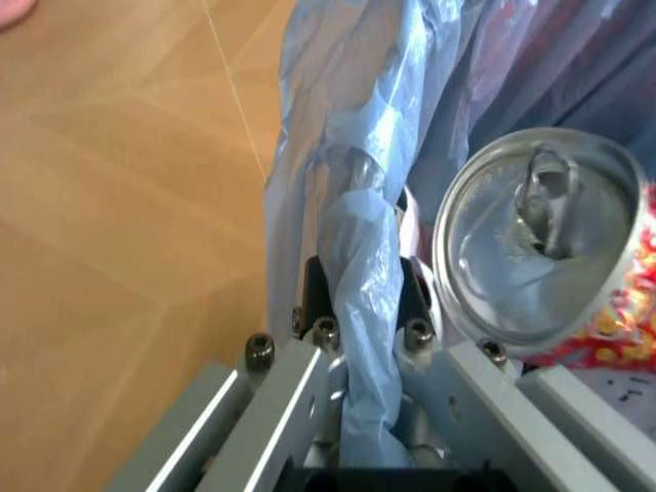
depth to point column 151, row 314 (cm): 48.8
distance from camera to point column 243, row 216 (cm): 58.3
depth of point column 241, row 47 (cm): 79.1
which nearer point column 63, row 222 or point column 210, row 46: point column 63, row 222
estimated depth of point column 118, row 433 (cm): 41.8
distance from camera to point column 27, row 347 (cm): 44.7
